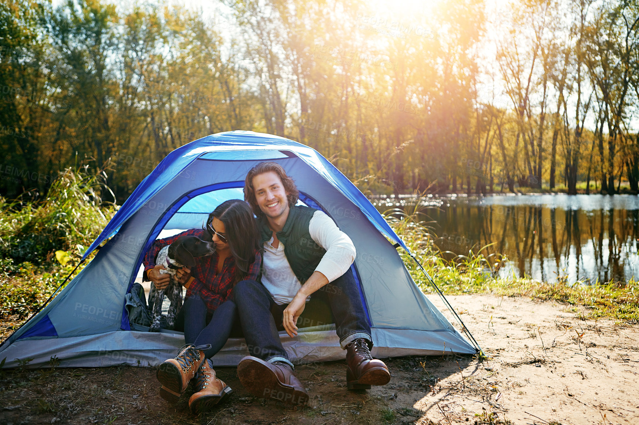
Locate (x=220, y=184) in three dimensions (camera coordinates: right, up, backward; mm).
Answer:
(-749, 211, -3061)

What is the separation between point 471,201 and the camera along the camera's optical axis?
16.8 metres

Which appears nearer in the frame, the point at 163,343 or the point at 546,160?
the point at 163,343

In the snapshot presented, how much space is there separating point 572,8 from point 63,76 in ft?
64.6

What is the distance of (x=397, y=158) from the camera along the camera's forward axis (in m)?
18.6

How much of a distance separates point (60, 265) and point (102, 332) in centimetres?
279

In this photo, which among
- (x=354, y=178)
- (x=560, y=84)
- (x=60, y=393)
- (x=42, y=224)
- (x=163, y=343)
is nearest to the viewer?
(x=60, y=393)

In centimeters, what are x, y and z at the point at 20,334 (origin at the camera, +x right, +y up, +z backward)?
(-169, -69, -228)

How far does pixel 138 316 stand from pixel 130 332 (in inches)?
4.1

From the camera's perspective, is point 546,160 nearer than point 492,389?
No

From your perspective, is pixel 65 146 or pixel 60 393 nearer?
pixel 60 393

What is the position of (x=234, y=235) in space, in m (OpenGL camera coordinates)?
(-0.50, -0.13, -2.38)

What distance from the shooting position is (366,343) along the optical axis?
6.65ft

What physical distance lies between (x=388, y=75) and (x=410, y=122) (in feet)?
7.57

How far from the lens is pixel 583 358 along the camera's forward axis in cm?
238

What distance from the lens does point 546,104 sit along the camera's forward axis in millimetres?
16375

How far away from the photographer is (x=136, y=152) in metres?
19.1

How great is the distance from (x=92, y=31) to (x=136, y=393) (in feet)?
63.6

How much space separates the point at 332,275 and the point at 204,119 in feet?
56.9

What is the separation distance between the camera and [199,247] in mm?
2355

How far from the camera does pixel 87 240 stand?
204 inches

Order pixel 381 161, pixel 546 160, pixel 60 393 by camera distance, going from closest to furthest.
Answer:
pixel 60 393 < pixel 381 161 < pixel 546 160

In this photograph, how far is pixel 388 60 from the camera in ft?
54.9
